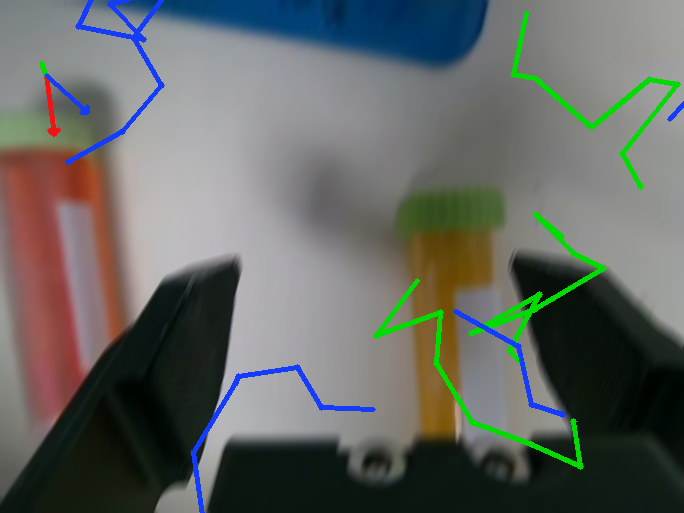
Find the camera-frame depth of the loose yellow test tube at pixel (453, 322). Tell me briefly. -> Around 134 mm.
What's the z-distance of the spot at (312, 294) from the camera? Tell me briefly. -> It's about 151 mm away.
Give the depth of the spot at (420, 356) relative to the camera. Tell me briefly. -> I'd say 143 mm.
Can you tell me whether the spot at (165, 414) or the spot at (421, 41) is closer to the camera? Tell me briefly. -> The spot at (165, 414) is closer.
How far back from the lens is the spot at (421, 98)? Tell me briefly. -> Its depth is about 150 mm.
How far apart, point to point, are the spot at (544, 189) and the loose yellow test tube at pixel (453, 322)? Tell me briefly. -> It's about 58 mm.
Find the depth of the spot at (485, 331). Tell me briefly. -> 134 mm or so.
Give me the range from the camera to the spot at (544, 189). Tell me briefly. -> 147 mm or so.
